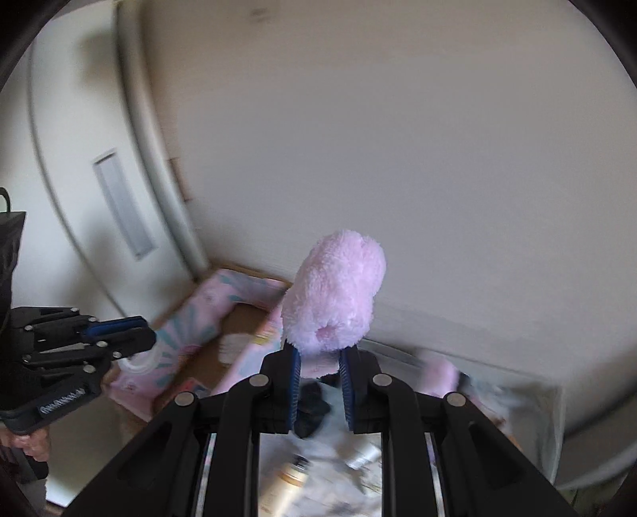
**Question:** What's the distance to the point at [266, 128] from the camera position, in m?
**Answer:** 0.248 metres.

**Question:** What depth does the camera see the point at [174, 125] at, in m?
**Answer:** 0.299 metres.

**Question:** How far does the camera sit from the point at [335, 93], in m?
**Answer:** 0.189 metres.

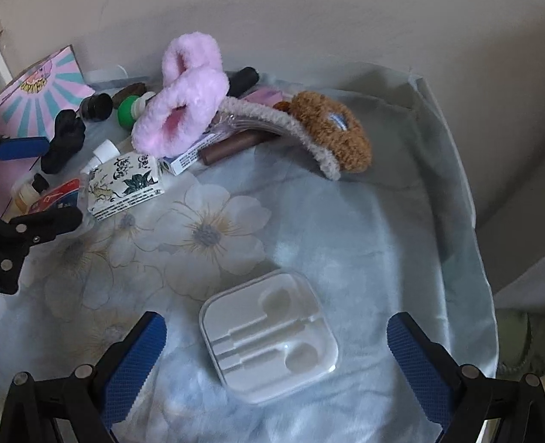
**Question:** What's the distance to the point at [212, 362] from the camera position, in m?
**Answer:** 0.118 metres.

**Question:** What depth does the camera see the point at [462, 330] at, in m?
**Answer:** 0.112 metres.

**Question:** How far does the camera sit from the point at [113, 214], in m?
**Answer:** 0.169 metres.

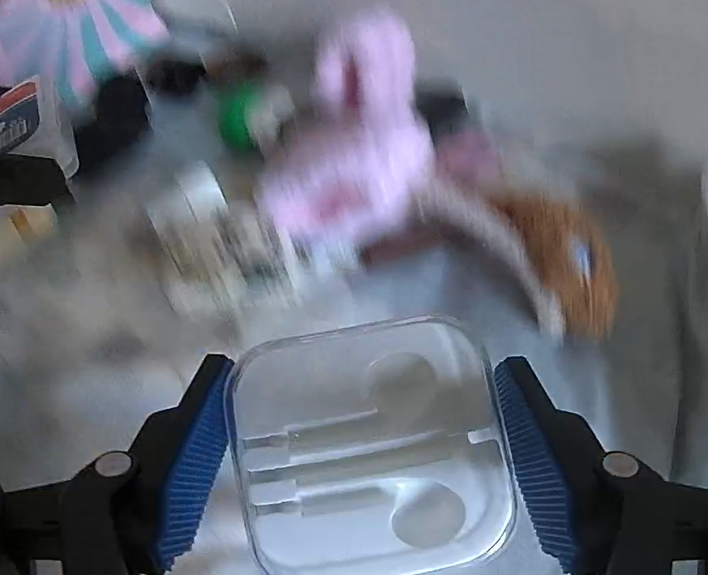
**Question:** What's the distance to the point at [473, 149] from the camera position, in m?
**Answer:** 0.280 metres.

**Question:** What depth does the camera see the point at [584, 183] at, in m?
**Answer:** 0.270 metres.

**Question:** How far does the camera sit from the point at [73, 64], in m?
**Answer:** 0.294 metres.

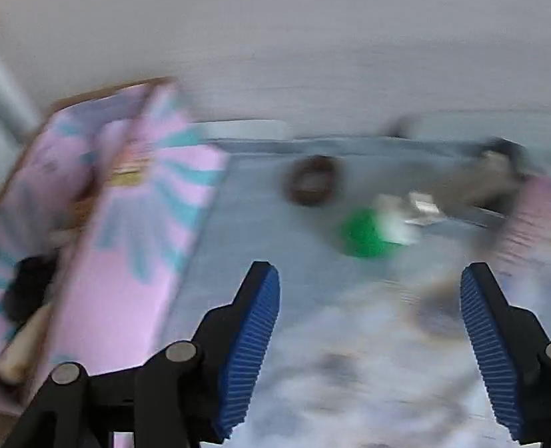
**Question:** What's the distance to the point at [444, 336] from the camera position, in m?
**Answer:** 0.271 metres.

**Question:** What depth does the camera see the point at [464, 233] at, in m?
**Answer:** 0.291 metres.

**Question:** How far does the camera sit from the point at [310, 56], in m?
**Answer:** 0.287 metres.

